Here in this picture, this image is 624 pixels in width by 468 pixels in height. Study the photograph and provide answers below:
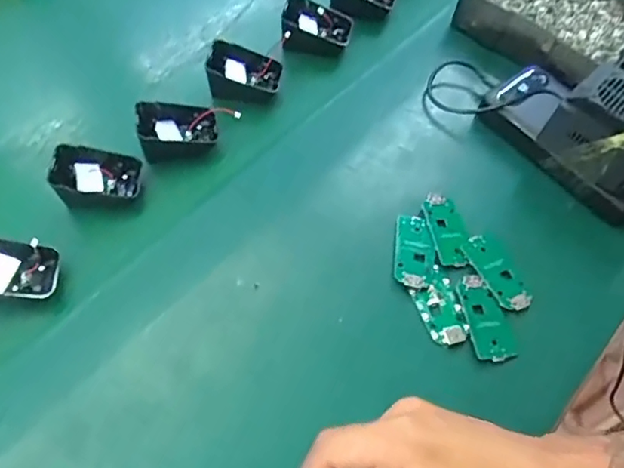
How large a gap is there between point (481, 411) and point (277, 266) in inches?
7.00

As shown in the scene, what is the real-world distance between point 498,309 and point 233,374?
20.0 cm

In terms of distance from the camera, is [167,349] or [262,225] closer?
[167,349]

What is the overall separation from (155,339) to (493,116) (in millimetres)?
343

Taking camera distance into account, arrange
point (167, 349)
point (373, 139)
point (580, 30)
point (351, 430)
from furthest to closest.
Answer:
point (580, 30) > point (373, 139) > point (167, 349) > point (351, 430)

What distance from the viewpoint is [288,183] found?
46.6 cm

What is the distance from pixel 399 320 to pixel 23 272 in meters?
0.28

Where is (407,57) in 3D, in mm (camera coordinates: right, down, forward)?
(95, -178, 562)

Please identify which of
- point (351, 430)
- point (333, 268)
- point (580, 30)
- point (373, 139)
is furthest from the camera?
point (580, 30)

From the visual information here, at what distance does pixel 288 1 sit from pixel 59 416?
0.42 m

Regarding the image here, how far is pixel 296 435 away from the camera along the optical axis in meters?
0.40

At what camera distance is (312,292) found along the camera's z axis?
16.11 inches

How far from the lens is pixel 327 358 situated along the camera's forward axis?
0.40 m

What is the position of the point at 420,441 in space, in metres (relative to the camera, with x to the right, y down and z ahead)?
(0.051, 0.097, 0.262)

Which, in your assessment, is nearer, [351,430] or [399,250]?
[351,430]

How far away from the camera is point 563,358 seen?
0.40 meters

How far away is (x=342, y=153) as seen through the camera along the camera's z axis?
48.5 cm

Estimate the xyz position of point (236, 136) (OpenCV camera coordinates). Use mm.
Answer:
(-70, -90, 502)

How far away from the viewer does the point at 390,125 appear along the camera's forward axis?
0.50 meters

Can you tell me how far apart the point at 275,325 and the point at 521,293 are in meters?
0.19

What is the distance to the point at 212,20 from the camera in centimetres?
58.6

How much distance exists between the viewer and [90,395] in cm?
36.4
